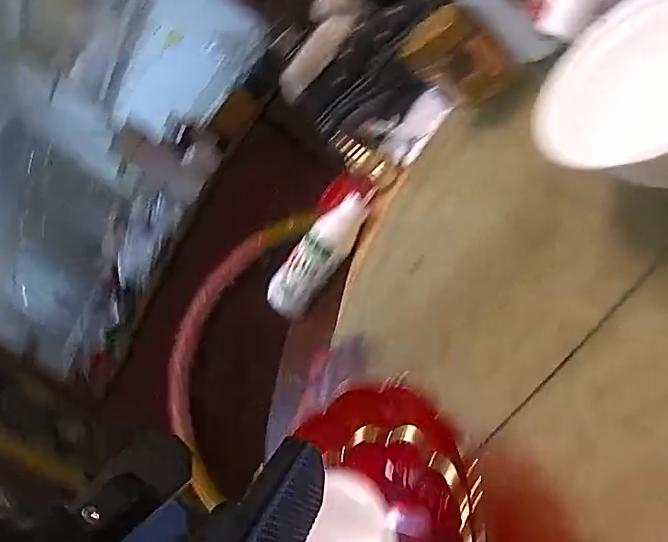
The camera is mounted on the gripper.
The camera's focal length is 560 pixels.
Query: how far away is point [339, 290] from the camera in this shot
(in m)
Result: 0.590 metres
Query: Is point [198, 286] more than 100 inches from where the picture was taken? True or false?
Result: False
